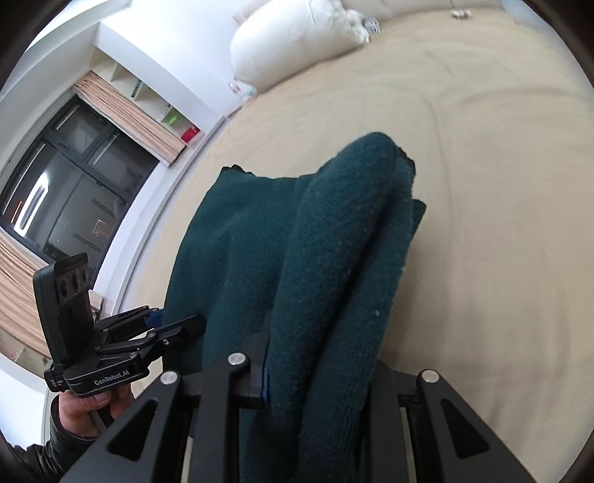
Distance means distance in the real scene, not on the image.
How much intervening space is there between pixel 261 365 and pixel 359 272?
0.050m

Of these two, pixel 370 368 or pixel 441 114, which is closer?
pixel 370 368

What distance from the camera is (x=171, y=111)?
1.747m

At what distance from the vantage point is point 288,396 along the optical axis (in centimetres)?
6.9

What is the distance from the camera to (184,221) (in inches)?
22.81

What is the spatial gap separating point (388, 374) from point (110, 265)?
7.983 feet

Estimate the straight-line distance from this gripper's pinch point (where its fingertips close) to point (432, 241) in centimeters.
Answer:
13.0

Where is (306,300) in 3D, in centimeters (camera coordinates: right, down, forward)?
(0.3, 1.3, 7.0)

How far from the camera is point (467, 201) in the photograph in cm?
16.0

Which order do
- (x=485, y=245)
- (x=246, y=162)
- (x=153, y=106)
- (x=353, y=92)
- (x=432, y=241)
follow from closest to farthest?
1. (x=485, y=245)
2. (x=432, y=241)
3. (x=353, y=92)
4. (x=246, y=162)
5. (x=153, y=106)

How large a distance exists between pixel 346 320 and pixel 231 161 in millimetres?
639

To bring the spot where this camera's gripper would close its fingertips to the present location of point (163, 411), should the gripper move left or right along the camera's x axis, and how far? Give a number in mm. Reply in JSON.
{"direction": "left", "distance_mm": 42}

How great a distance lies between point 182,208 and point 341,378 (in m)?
0.741

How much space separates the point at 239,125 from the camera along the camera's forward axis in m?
0.831

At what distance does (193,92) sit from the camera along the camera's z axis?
4.716ft

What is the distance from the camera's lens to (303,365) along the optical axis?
0.229ft

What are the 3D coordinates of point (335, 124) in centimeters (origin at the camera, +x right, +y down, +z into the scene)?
(7.0, -24.5, 36.5)

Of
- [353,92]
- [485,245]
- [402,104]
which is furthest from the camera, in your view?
[353,92]

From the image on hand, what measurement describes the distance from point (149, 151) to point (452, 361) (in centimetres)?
269.3

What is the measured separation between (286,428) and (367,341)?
0.047 metres

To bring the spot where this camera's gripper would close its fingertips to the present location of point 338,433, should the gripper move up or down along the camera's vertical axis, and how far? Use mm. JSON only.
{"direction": "down", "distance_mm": 23}

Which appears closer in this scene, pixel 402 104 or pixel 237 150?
pixel 402 104

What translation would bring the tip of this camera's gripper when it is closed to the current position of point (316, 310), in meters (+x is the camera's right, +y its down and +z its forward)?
(0.005, -0.020, -0.060)

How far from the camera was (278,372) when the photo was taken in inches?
2.81

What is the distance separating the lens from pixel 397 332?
0.152 metres

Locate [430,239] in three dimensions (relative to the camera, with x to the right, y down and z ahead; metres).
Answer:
(0.113, -0.015, 0.170)

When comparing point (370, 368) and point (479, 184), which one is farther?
point (479, 184)
